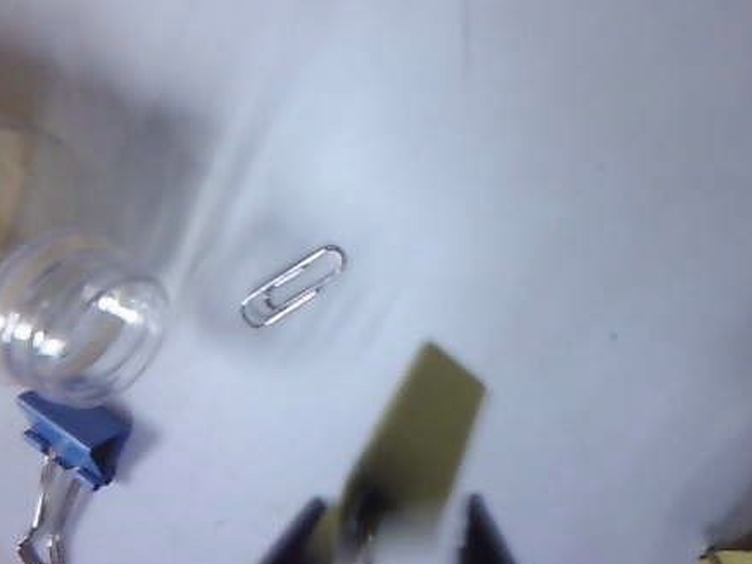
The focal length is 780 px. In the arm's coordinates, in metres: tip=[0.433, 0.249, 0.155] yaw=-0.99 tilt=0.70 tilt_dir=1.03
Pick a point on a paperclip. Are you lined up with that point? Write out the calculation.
Paperclip: at (261, 307)
Going straight down, the gripper lands at: (542, 414)
Error right in the image ≈ -0.065 m
Error up in the image ≈ 0.018 m
Image right, in the arm's axes = (cos(yaw), sin(yaw)) = (cos(-0.99), sin(-0.99)) = (0.549, -0.836)
Image up, in the arm's axes = (-sin(yaw), cos(yaw)) = (0.836, 0.549)
Move = error right * image right + error up * image up = -0.065 * (0.549, -0.836) + 0.018 * (0.836, 0.549) = (-0.021, 0.064) m
Target = tip + move = (0.433, 0.249) + (-0.021, 0.064) = (0.412, 0.313) m
Length of the move = sqrt((-0.021)^2 + 0.064^2) = 0.067 m
Lined up (within 0.02 m)? 0.067 >= 0.02, so no
